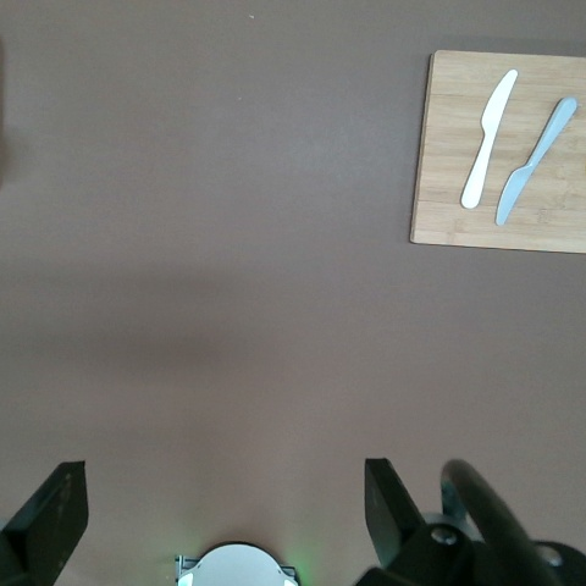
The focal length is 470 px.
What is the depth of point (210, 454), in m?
0.70
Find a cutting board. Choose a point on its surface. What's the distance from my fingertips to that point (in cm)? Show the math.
Where the fingertips would meet: pixel (225, 466), depth ≈ 16.4 cm
Cutting board: pixel (449, 147), depth ≈ 59.9 cm
Ahead = object depth - fingertip depth = 59.9 - 16.4 = 43.5 cm
Right of the fingertips ≈ 25.7 cm
Down from the fingertips ≈ -24.8 cm
Total distance = √(ahead² + right² + down²) = √(43.5² + 25.7² + (-24.8)²) = 56.3 cm
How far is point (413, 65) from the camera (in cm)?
59.4
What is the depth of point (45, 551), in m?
0.12
